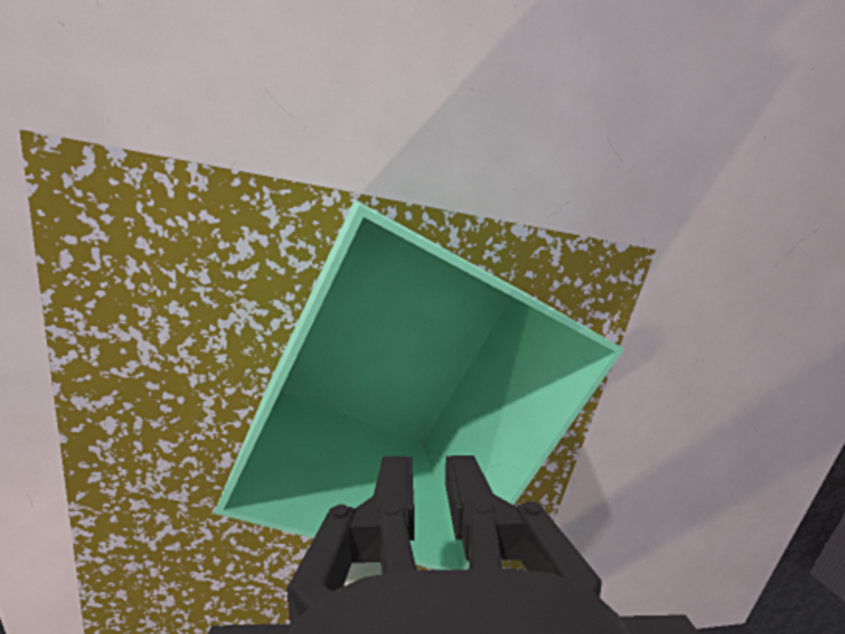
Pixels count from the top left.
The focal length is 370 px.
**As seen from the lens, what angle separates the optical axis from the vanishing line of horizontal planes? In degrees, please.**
69°

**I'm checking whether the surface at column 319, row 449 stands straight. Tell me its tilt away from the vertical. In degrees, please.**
0°

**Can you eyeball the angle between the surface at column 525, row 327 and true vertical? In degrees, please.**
0°

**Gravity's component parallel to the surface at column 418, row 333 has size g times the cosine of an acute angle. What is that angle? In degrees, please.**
90°

